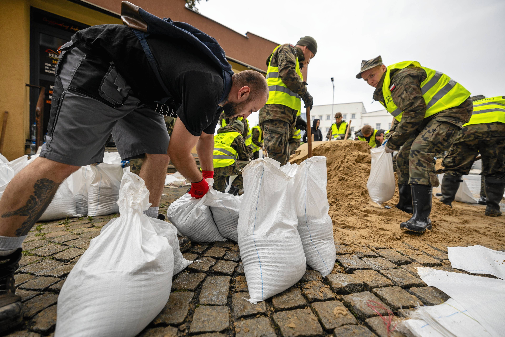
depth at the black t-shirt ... 106.4 centimetres
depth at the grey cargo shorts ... 103.2 centimetres
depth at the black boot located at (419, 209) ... 171.2 centimetres
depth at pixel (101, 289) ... 78.0 centimetres
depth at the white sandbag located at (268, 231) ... 107.7 centimetres
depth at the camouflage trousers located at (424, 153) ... 174.7 centimetres
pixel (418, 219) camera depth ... 170.0 centimetres
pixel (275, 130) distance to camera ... 229.7 centimetres
